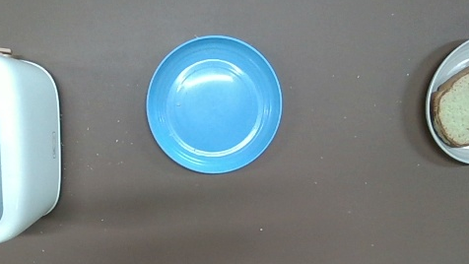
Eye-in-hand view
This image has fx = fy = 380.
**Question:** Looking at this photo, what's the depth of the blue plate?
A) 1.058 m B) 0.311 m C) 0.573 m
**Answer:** C

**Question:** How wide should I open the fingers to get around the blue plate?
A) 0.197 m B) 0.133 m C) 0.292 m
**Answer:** A

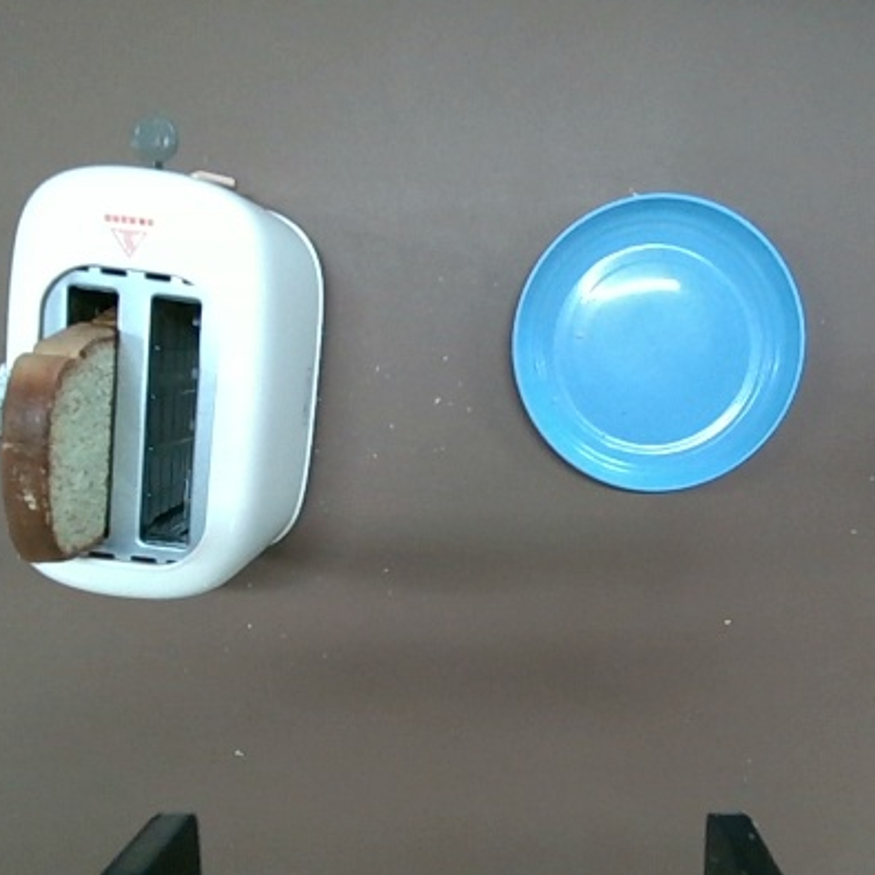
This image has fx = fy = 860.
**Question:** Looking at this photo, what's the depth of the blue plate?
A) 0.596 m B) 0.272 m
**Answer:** A

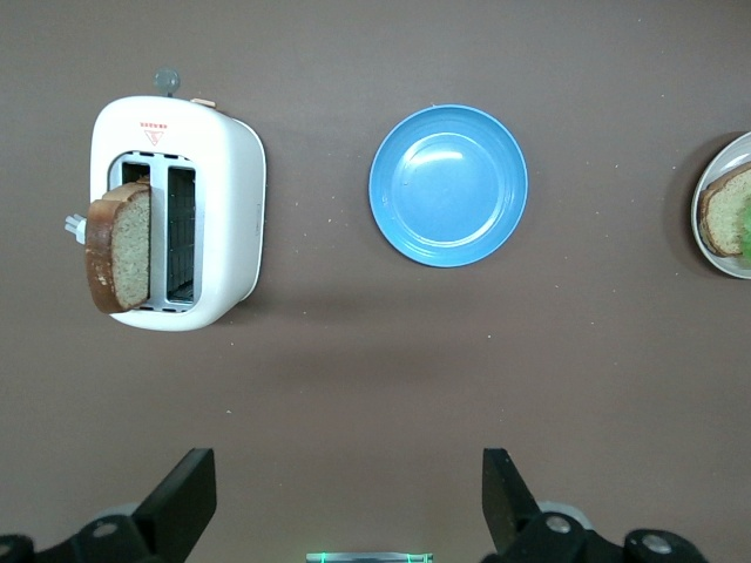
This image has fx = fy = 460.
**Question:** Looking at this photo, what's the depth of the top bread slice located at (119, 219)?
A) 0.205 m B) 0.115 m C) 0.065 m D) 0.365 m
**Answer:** D

